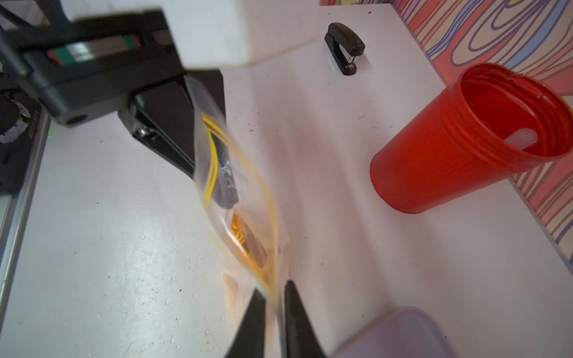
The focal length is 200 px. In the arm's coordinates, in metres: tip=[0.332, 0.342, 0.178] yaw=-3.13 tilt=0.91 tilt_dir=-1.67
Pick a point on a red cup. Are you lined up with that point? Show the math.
Red cup: pixel (450, 154)
Going straight down, the gripper lands at: (279, 293)
Offset right in the picture ≈ 0.176 m
Offset up in the picture ≈ 0.113 m
Picture right, in the arm's axes = (cos(yaw), sin(yaw)) = (cos(-3.13), sin(-3.13)) = (-1.000, -0.012)
Picture up, in the arm's axes = (-sin(yaw), cos(yaw)) = (0.012, -1.000)
Move = offset right · picture right + offset up · picture up = 0.176 · (-1.000, -0.012) + 0.113 · (0.012, -1.000) = (-0.175, -0.115) m
New position = tip + move = (0.332, 0.342) + (-0.175, -0.115) = (0.157, 0.227) m
Distance to move = √((-0.175)² + (-0.115)²) = 0.209 m
Lined up (within 0.02 m)? 0.209 ≥ 0.02, so no
